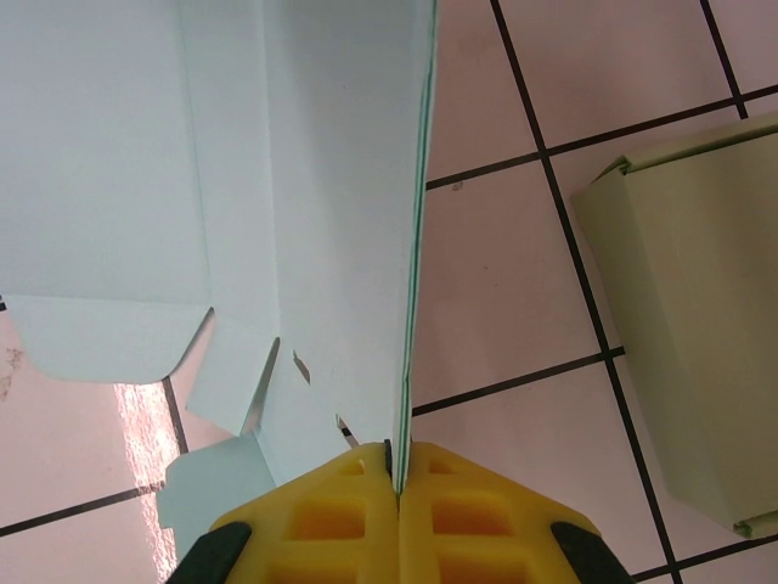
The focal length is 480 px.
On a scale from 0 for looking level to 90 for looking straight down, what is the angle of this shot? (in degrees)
85°

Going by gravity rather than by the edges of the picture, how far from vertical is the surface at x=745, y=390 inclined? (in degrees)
89°

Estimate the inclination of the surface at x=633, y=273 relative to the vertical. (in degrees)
3°

